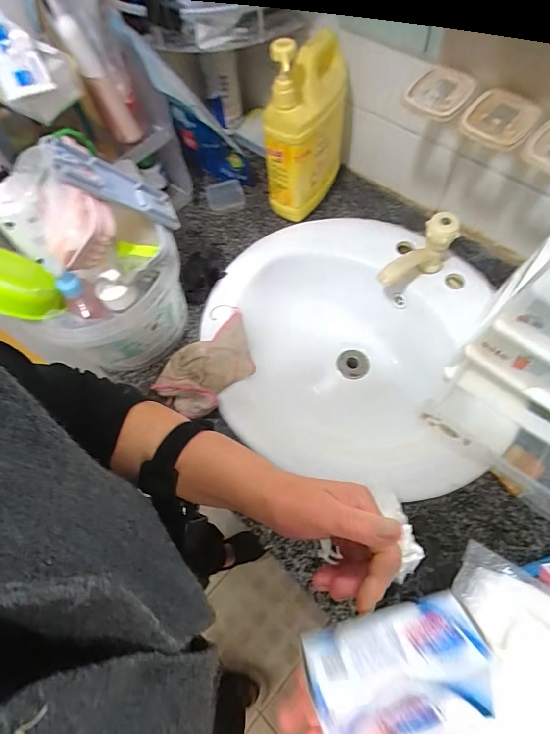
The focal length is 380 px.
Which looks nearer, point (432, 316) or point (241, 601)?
point (432, 316)

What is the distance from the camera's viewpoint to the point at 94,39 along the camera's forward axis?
1.794ft

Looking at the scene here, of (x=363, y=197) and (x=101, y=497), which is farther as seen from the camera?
(x=363, y=197)

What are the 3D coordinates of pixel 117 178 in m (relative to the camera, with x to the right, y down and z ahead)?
(-0.180, -0.215, 0.429)

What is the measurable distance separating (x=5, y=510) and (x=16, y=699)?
0.076 meters

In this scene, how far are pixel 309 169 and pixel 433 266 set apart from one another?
9.82 inches

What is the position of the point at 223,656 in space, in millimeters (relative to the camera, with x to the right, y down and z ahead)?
(-139, 788, 1021)

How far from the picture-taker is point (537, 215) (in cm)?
55.5

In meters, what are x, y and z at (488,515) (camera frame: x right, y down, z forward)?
(0.267, 0.185, 0.469)

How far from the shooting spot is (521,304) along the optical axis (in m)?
0.372

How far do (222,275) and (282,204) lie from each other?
0.555 ft

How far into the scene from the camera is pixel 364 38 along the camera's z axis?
538mm

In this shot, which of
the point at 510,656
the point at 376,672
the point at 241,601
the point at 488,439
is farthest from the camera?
the point at 241,601

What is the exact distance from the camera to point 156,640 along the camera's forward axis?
0.191m

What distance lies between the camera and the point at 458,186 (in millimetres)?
611

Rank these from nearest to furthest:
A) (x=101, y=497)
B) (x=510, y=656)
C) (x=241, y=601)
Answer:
(x=101, y=497) < (x=510, y=656) < (x=241, y=601)

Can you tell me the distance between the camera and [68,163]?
363 mm

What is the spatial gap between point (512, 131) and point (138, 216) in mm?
418

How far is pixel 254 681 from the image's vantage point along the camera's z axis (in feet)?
3.290

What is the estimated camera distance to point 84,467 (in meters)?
0.240

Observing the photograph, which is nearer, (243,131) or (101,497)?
(101,497)

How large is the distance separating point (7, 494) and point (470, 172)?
0.690 m

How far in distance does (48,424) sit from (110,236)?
0.243 m
